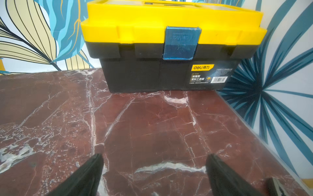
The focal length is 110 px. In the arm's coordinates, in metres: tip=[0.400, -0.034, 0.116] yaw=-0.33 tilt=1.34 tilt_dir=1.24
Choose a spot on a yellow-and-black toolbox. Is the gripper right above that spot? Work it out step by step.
Yellow-and-black toolbox: pixel (169, 43)
Going straight down, the gripper lands at: (151, 191)
Error right in the picture ≈ 0.024 m
Error up in the picture ≈ 0.180 m
Picture right, in the arm's axes = (cos(yaw), sin(yaw)) = (cos(-0.33), sin(-0.33)) = (0.946, -0.324)
Picture up, in the arm's axes = (-sin(yaw), cos(yaw)) = (0.324, 0.946)
Move = error right × picture right + error up × picture up = 0.024 × (0.946, -0.324) + 0.180 × (0.324, 0.946) = (0.081, 0.163) m
Goal = tip + move = (0.400, -0.034) + (0.081, 0.163) = (0.481, 0.129) m
Length of the move = √(0.081² + 0.163²) = 0.182 m
Lined up (within 0.02 m)? 0.182 ≥ 0.02, so no
